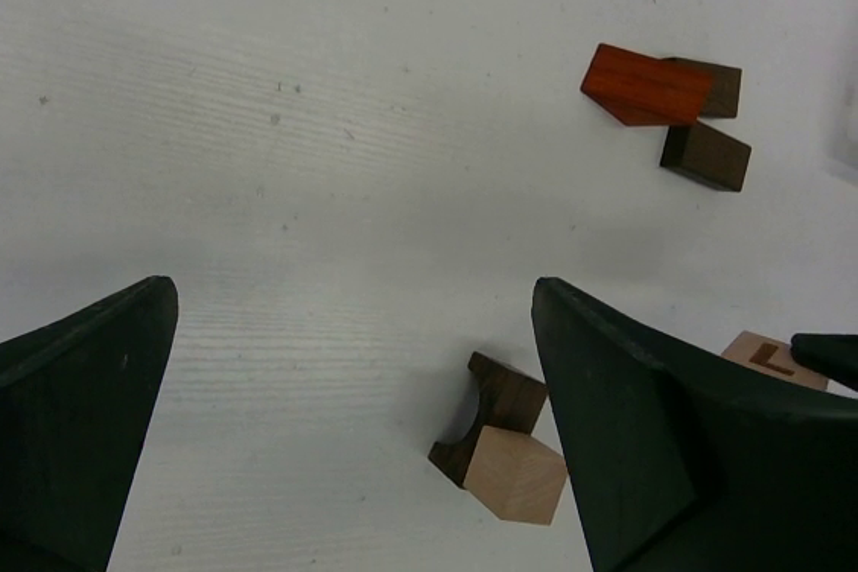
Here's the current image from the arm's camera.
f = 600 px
### Looking through the back of a transparency of this image, is the tan block near (767,355) on the left or right of the tan cube near (516,475)?
left

### With a horizontal ruler's zero at the left edge of the photo, which has the smaller reading, the tan block near (767,355) or the tan cube near (516,475)?
the tan cube

### If the robot must leave behind whichever item appears nearer the bottom of the photo, which of the red block near (644,85) or the tan cube near (516,475) does it take?
the red block

### When the red block near (644,85) and the notched dark block near (496,406) are slid together sideways, which edge of the notched dark block near (496,406) makes contact, right or left?
right

